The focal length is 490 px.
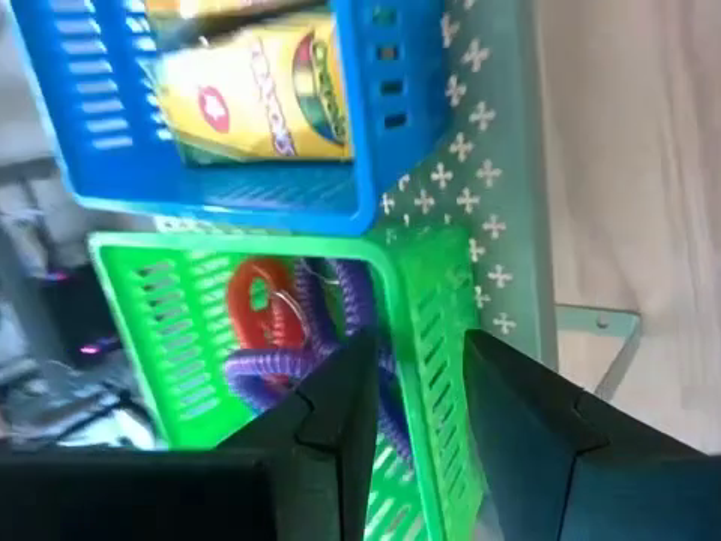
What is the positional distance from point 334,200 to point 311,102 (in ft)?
0.112

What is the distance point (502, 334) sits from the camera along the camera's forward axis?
151mm

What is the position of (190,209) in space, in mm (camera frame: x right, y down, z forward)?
(-48, -17, 140)

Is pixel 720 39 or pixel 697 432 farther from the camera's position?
pixel 697 432

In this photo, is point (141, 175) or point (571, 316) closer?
point (141, 175)

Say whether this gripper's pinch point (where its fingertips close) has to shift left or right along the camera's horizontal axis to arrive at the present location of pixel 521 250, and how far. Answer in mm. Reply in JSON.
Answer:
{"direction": "right", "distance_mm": 32}

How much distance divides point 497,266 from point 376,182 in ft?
0.192

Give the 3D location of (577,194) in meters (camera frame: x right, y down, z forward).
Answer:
(0.115, -0.040, 0.255)

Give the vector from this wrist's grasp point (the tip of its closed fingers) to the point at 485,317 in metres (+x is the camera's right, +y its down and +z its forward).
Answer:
(0.026, -0.005, 0.044)

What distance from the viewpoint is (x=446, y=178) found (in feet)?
0.476

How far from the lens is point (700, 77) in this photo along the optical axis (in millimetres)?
204

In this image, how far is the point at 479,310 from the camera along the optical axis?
153 mm

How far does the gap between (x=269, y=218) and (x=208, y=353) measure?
11.2 centimetres

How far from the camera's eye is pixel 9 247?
2504 mm

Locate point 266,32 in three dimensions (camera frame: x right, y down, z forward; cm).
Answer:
(-2.5, -6.5, 13.2)

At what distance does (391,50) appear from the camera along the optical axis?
0.108m

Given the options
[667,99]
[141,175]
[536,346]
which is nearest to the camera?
[536,346]

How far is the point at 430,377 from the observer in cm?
12.1

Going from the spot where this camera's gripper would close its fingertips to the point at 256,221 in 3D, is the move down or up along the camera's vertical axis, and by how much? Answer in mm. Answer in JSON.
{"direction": "up", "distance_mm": 32}

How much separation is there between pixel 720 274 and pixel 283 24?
0.225 meters

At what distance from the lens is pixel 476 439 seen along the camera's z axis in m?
0.095

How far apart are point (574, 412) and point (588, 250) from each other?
21.8 centimetres

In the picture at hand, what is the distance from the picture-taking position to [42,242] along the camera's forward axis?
2.601m

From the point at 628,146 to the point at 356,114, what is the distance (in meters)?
0.188

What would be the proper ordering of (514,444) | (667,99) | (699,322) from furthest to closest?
(699,322)
(667,99)
(514,444)

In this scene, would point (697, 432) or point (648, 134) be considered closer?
point (648, 134)

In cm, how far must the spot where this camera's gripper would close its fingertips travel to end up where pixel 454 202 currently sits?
5.7
